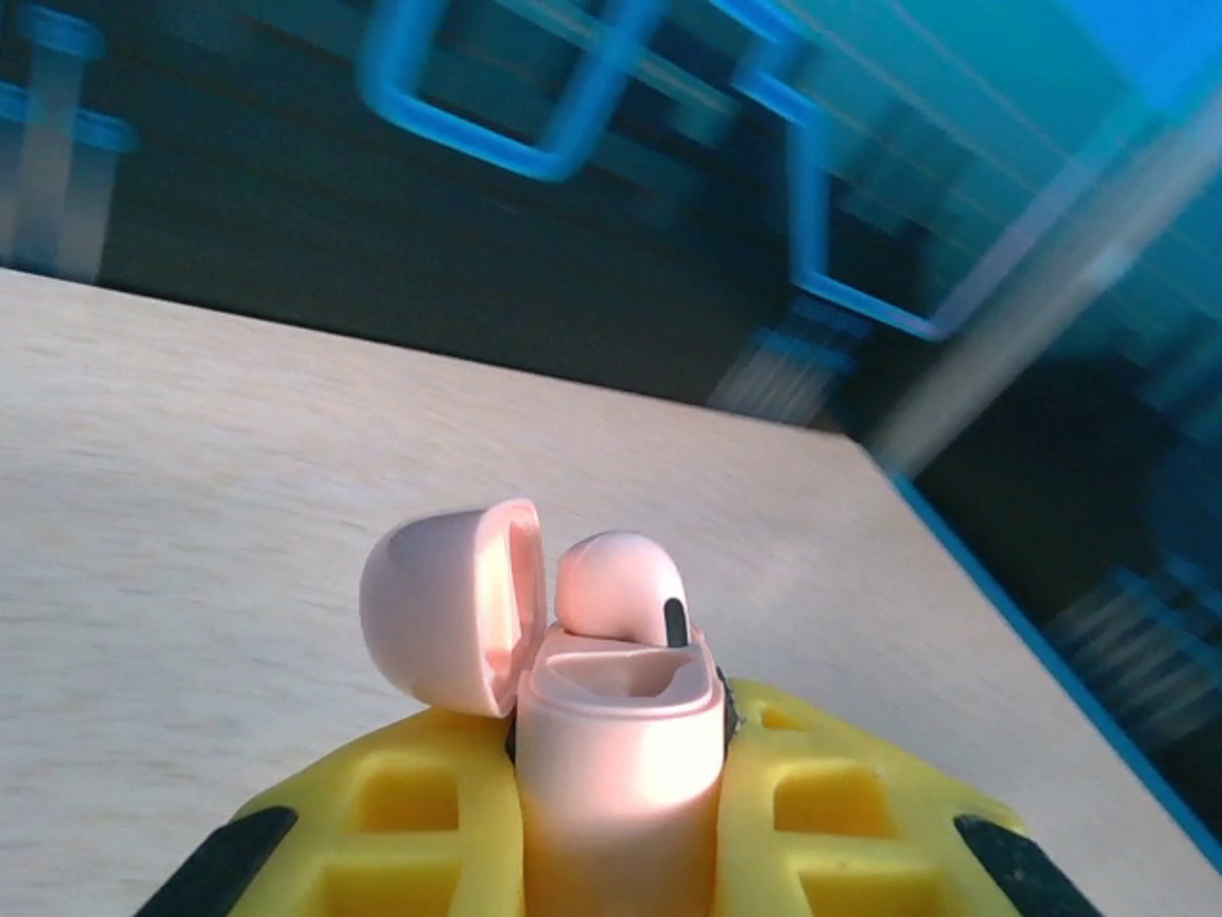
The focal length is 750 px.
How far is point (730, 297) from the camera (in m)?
0.613
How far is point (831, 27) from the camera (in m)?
0.479
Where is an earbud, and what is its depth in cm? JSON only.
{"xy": [617, 581], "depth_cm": 8.9}
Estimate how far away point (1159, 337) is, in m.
0.682
